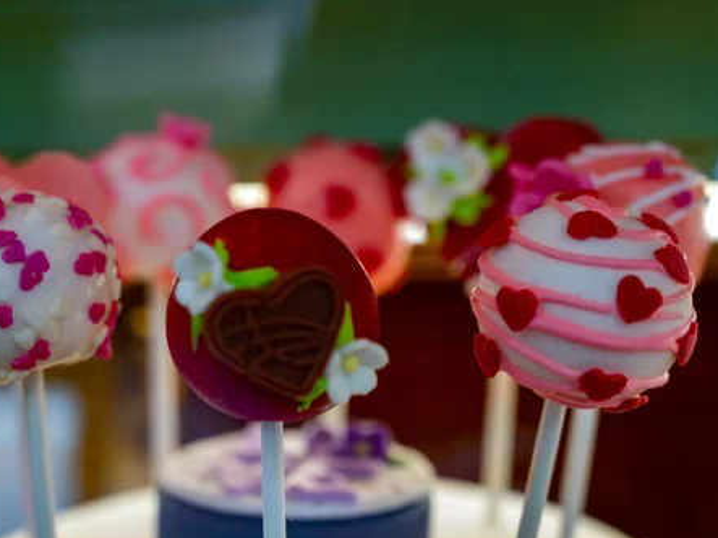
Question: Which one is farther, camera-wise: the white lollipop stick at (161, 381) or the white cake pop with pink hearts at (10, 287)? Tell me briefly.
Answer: The white lollipop stick is farther.

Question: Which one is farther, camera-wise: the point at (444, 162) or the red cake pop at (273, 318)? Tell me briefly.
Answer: The point at (444, 162) is farther.

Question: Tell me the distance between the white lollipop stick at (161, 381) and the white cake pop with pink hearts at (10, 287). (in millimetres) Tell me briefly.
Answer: Straight line: 136 mm.

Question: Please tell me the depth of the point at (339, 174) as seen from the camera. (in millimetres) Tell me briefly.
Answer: Maybe 363 mm.

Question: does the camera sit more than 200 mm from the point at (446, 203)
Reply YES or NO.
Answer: YES

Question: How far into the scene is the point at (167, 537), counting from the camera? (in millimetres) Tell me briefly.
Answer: Looks like 356 mm.

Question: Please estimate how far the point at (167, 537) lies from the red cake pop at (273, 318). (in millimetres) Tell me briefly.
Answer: Best guess: 111 mm.

